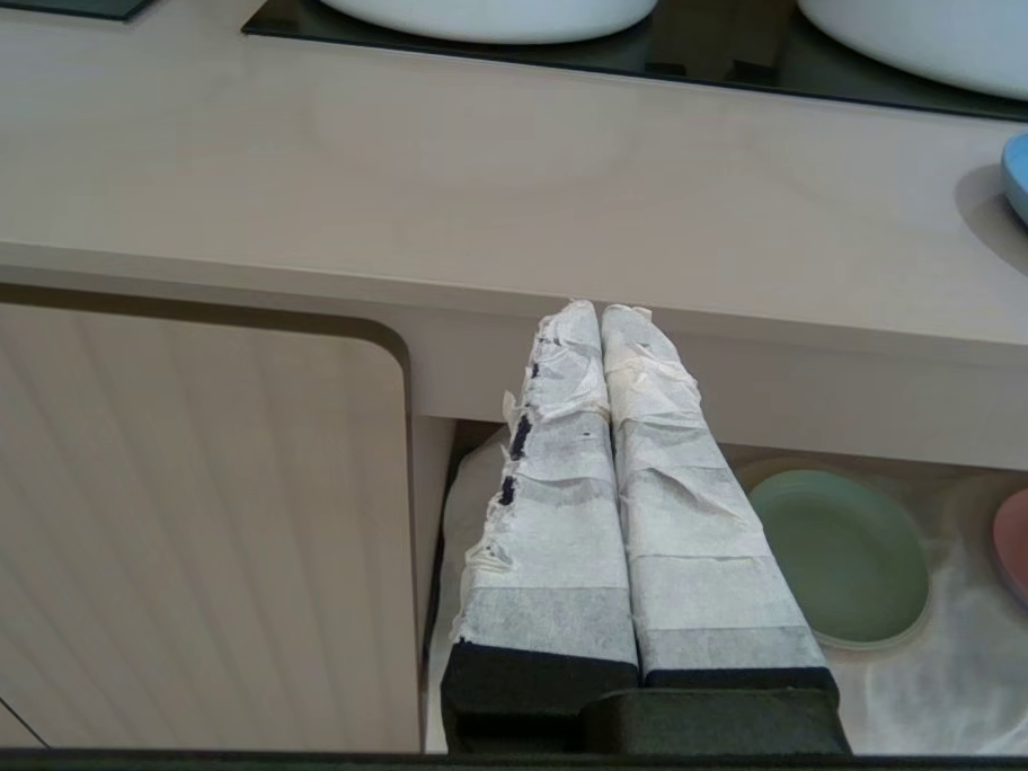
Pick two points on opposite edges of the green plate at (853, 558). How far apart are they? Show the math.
Actual size ~ 19.5 cm
Edge pixels: (809, 469), (895, 642)
Apparent size = sqrt((895 - 809)**2 + (642 - 469)**2) = 193 px
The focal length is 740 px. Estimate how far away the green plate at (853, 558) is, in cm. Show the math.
Depth = focal length * actual size / apparent size = 740 * 19.5 / 193 = 74.8 cm
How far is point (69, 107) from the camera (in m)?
0.444
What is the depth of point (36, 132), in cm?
41.8
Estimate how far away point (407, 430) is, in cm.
41.4
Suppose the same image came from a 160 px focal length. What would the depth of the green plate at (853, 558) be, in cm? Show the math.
Depth = focal length * actual size / apparent size = 160 * 19.5 / 193 = 16.2 cm
